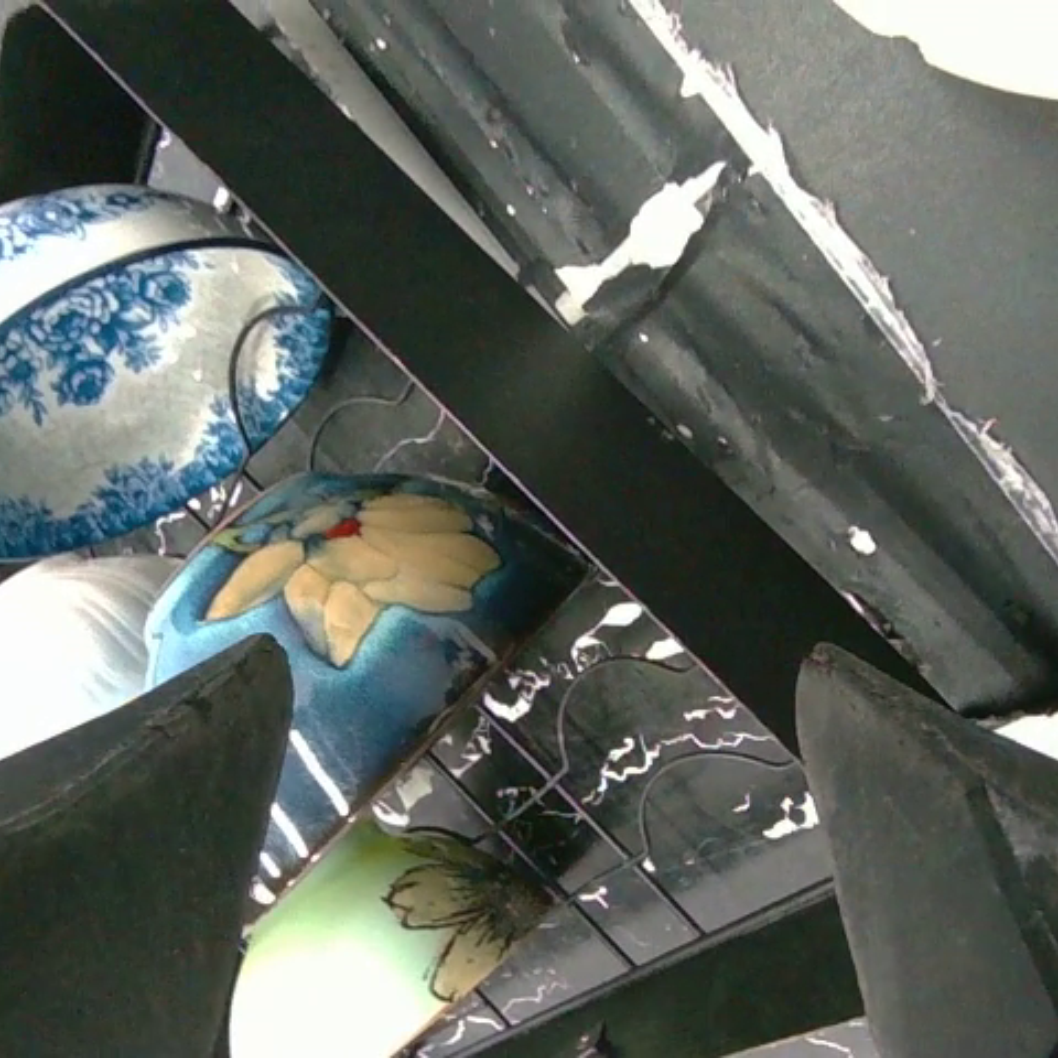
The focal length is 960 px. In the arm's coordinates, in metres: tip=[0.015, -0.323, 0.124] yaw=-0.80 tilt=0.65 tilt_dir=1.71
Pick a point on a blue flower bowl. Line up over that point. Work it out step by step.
Blue flower bowl: at (76, 408)
Going straight down, the gripper lands at: (660, 538)
Gap right in the picture ≈ -0.189 m
Gap up in the picture ≈ -0.014 m (as if seen from straight overhead; perspective puts the point's pixel above the landing spot)
Picture right, in the arm's axes = (cos(yaw), sin(yaw)) = (cos(-0.80), sin(-0.80)) = (0.697, -0.717)
Picture up, in the arm's axes = (-sin(yaw), cos(yaw)) = (0.717, 0.697)
Move = gap right × picture right + gap up × picture up = -0.189 × (0.697, -0.717) + (-0.014) × (0.717, 0.697) = (-0.142, 0.126) m
New position = tip + move = (0.015, -0.323) + (-0.142, 0.126) = (-0.127, -0.197) m
Distance to move = √((-0.142)² + 0.126²) = 0.190 m
Lined up already (within 0.02 m)? 0.190 ≥ 0.02, so no
